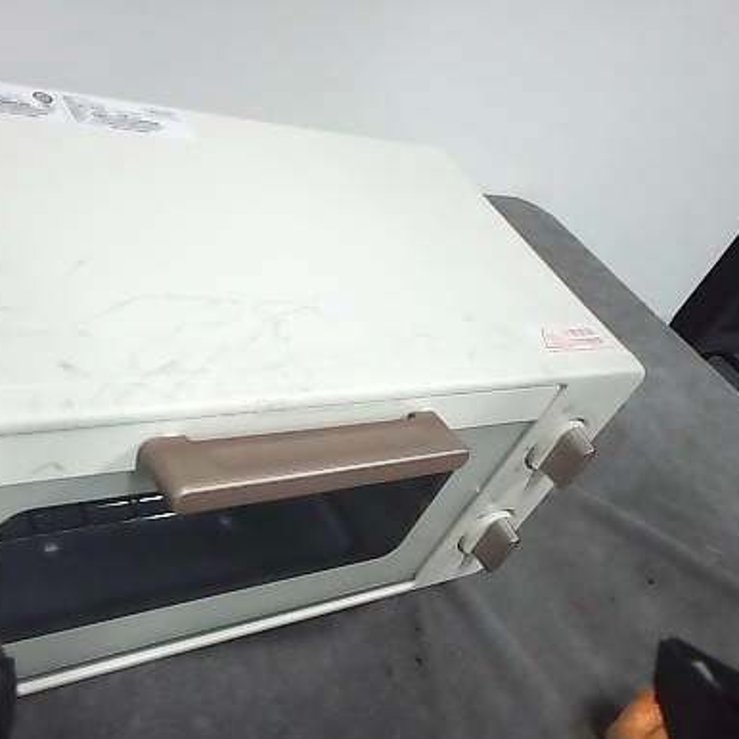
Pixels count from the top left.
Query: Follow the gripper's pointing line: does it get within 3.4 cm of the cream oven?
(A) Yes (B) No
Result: B
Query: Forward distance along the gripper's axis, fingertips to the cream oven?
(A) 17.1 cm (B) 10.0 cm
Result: A
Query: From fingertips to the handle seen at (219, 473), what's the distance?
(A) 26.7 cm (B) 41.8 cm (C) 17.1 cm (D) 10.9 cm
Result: C
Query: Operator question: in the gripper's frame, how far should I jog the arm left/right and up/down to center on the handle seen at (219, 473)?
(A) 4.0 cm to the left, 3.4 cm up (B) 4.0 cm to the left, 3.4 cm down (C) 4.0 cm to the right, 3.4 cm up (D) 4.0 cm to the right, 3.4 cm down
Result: B
